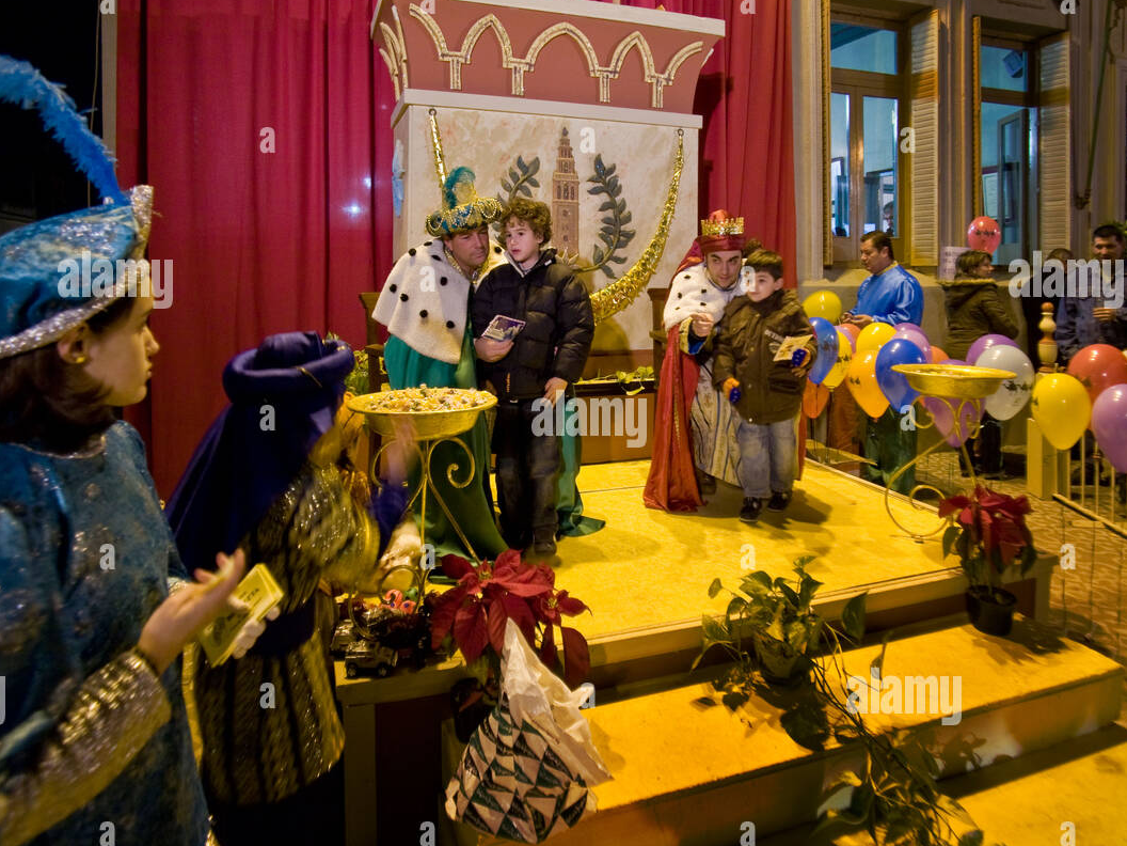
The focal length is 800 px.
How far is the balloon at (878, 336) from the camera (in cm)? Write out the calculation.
Edge pixels: (857, 354), (890, 324)
Real size ~ 26.9 cm
Size in pixels = sqrt((890 - 857)**2 + (354 - 324)**2) = 45 px
Distance from the camera = focal length * real size / size in pixels = 800 * 26.9 / 45 = 478.2 cm
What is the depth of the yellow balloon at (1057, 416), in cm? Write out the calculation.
Edge pixels: (1061, 372), (1062, 450)
Real size ~ 37.9 cm
Size in pixels = sqrt((1062 - 1061)**2 + (450 - 372)**2) = 78 px
Distance from the camera = focal length * real size / size in pixels = 800 * 37.9 / 78 = 388.7 cm
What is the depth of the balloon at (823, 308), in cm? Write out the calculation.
Edge pixels: (803, 306), (842, 306)
Real size ~ 27.3 cm
Size in pixels = 842 - 803 = 39 px
Distance from the camera = focal length * real size / size in pixels = 800 * 27.3 / 39 = 560.0 cm
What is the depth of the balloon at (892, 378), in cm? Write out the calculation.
Edge pixels: (906, 337), (892, 409)
Real size ~ 38.6 cm
Size in pixels = sqrt((906 - 892)**2 + (409 - 337)**2) = 73 px
Distance from the camera = focal length * real size / size in pixels = 800 * 38.6 / 73 = 423.0 cm
